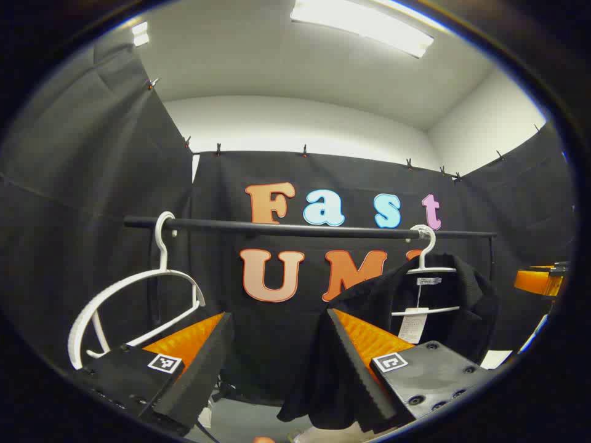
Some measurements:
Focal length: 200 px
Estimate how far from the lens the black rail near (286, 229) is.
Roughly 0.276 metres.

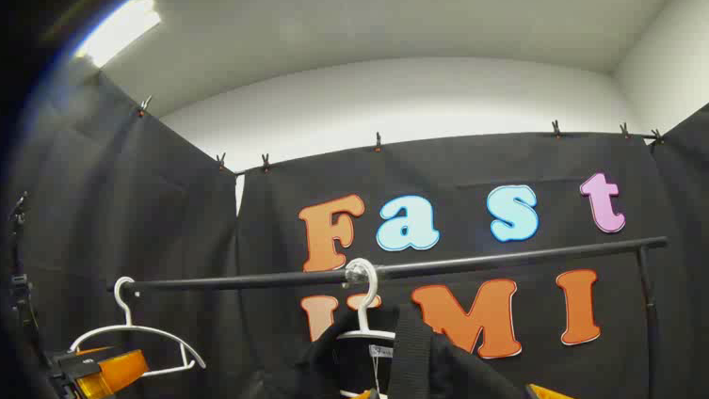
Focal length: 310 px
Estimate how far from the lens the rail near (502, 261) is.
Roughly 0.342 metres.

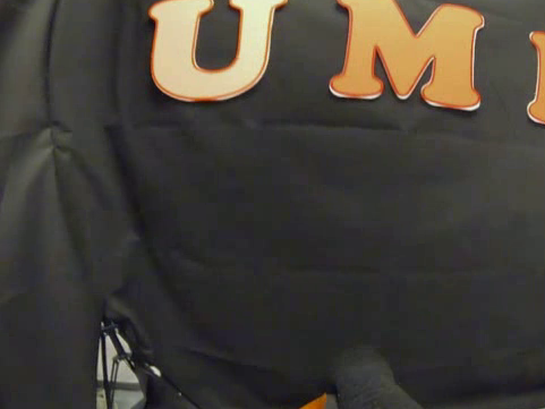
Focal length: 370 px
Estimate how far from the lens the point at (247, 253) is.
Roughly 0.792 metres.

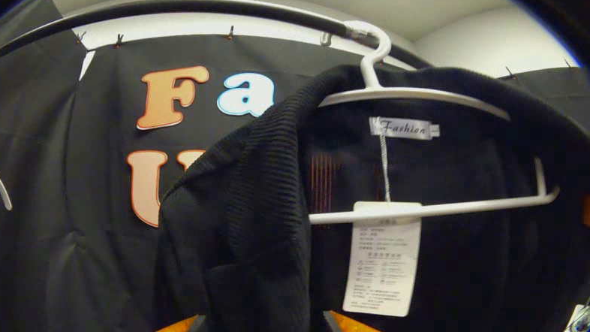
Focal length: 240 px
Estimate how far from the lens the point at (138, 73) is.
Roughly 0.784 metres.

